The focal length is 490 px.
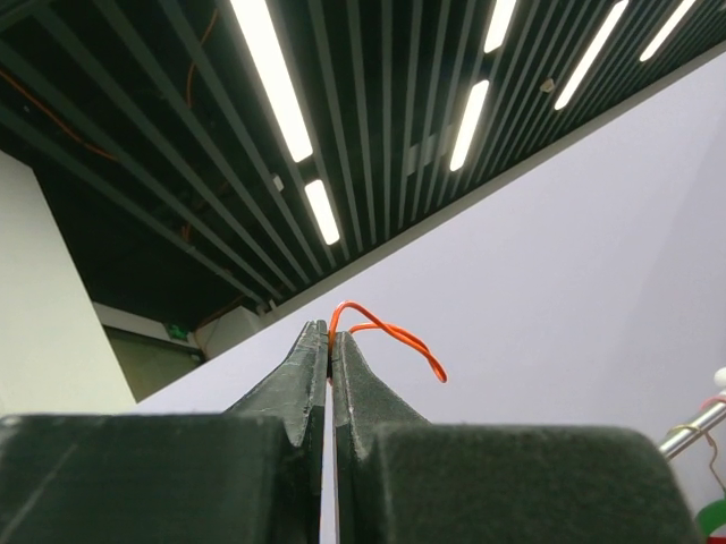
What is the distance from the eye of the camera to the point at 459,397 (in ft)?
2.391

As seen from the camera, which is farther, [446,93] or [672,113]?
[446,93]

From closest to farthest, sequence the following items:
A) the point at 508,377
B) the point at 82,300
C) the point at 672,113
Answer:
the point at 508,377 < the point at 672,113 < the point at 82,300

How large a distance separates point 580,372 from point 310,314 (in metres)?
0.408

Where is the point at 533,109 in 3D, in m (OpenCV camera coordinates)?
(1.291, -1.239, 3.812)

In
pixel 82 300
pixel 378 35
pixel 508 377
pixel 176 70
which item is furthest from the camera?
pixel 378 35

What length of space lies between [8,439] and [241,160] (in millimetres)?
2482

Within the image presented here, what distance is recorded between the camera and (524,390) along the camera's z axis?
2.386 feet

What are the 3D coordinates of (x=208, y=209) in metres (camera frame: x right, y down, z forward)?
(-0.842, -0.340, 2.607)

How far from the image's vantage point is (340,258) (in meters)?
4.282

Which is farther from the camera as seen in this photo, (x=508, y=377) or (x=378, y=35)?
(x=378, y=35)

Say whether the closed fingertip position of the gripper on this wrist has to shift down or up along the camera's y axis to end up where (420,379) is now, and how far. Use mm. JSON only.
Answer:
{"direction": "down", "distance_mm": 140}

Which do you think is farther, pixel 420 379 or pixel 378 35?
pixel 378 35

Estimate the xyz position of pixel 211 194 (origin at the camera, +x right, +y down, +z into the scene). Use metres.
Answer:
(-0.771, -0.393, 2.444)

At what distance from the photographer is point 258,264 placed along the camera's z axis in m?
3.516

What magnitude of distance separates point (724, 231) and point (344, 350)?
33.34 inches

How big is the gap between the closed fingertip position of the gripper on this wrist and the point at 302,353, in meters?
0.032

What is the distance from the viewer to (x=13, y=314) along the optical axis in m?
1.079

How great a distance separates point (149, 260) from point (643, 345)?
2627 mm

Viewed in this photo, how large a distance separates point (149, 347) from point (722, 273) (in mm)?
3259

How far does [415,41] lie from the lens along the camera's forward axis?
221.5cm

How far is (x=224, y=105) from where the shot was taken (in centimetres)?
191.0

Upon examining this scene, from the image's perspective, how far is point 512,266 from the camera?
0.768m

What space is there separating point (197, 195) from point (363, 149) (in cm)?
101.4

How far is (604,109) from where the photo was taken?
4.592m

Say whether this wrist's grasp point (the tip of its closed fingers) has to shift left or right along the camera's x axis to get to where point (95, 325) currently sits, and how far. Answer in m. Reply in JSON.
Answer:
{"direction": "left", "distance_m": 0.799}

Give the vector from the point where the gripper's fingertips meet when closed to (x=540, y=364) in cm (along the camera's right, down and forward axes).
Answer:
(27.0, 11.6, 58.6)
